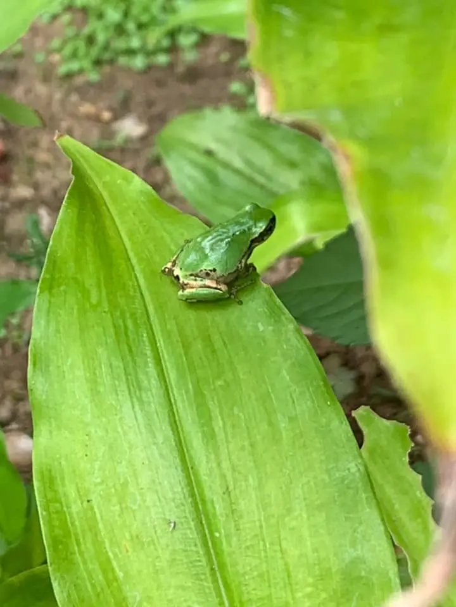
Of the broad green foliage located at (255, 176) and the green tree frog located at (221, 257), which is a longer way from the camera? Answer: The broad green foliage.
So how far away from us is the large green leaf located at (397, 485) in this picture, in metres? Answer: Close to 0.250 metres.
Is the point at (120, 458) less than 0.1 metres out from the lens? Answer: No
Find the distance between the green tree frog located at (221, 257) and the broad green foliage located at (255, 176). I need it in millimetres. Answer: Looks like 89 millimetres.
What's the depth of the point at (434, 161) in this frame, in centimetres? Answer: Roughly 16.0 centimetres from the viewpoint.
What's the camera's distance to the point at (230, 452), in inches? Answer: Around 8.7 inches.
